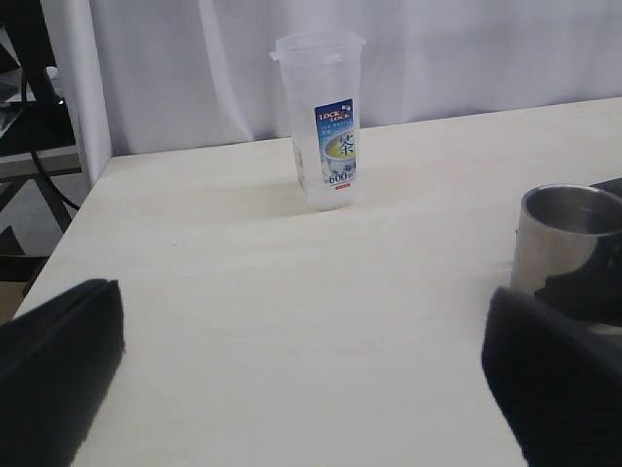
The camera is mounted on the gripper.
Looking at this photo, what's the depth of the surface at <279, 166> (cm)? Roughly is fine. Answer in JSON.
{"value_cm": 61}
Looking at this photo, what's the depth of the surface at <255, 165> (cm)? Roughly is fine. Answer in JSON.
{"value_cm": 62}
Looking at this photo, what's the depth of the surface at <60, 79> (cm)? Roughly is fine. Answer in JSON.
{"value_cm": 60}
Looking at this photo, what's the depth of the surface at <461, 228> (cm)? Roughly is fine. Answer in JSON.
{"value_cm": 46}
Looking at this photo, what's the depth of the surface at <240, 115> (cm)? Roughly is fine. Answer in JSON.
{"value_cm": 66}
